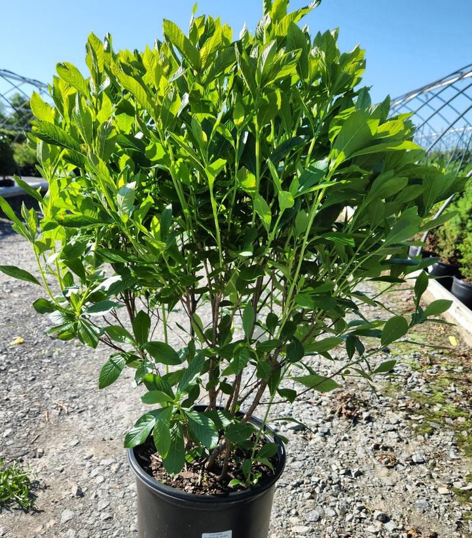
depth check: the green leaf seen at [386, 148] vs the pot rim seen at [214, 498], which is farther Answer: the pot rim
Length of the pot rim seen at [214, 498]? Answer: approx. 28.2 cm
The serrated leaf seen at [54, 135] — how wide is it in reality? Answer: approx. 2.9 cm
